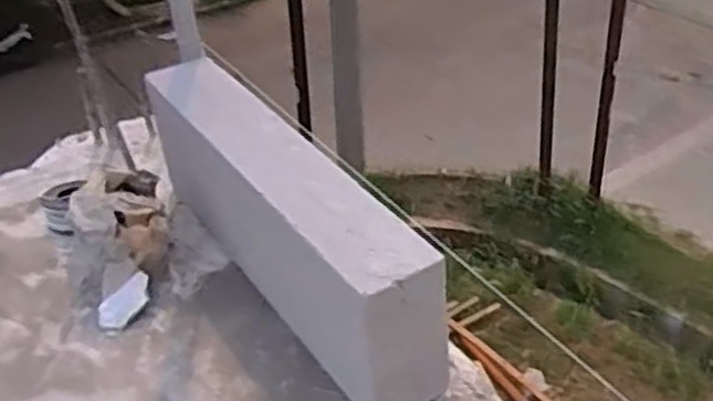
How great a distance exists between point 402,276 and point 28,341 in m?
0.53

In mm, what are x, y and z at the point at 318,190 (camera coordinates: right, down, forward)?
(-41, -11, 923)

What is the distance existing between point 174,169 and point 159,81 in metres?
0.17

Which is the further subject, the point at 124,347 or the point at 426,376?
the point at 124,347

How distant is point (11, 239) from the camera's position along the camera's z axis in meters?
1.24

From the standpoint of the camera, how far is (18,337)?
108.1 centimetres

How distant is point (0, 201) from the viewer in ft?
4.27

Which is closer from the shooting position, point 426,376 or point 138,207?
point 426,376

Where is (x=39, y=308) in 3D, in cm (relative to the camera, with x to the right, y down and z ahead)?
(-40.3, 13.8, 111.3)

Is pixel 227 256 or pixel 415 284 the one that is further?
pixel 227 256

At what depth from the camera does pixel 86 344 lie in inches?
41.29

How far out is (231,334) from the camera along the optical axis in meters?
1.06

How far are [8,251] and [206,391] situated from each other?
0.43 meters

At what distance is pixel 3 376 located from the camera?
1.04m

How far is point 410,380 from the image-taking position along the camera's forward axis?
0.87 meters

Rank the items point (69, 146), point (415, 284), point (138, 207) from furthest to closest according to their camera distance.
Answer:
point (69, 146) → point (138, 207) → point (415, 284)

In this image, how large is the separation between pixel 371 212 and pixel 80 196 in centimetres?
42.0

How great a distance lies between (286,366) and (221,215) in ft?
1.03

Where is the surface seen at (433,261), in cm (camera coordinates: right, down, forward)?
(7.7, 6.1, 82.0)

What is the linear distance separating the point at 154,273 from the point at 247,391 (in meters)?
0.23

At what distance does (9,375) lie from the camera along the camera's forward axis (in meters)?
1.04

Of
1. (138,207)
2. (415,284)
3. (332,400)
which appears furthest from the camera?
(138,207)

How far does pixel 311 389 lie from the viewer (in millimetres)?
979
